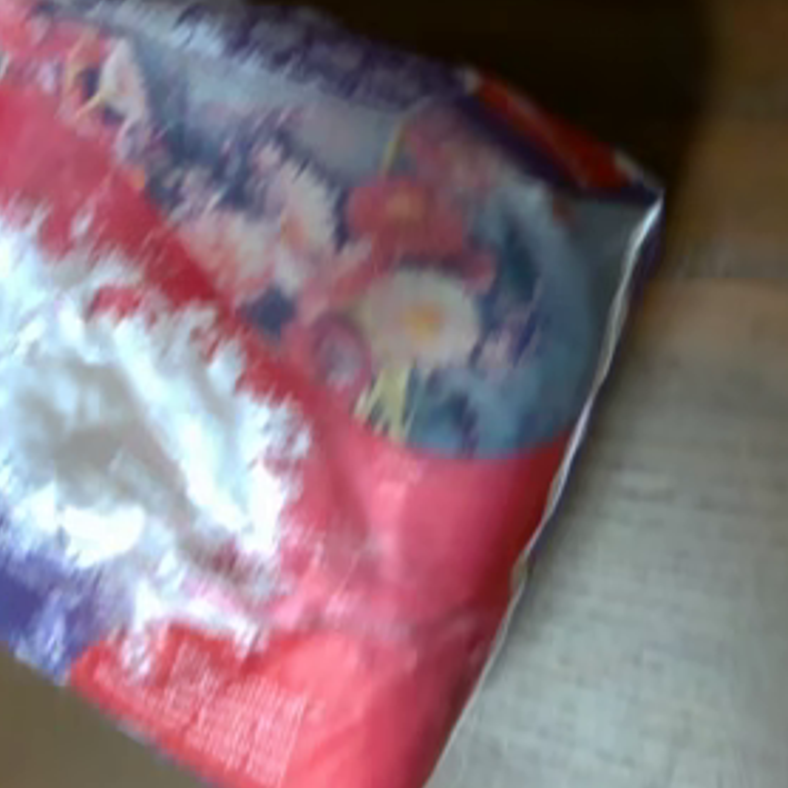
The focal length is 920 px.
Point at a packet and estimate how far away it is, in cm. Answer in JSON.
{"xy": [253, 259], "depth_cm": 12.3}
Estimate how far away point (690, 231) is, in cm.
15.0
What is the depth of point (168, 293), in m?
0.128
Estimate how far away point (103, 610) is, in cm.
14.9
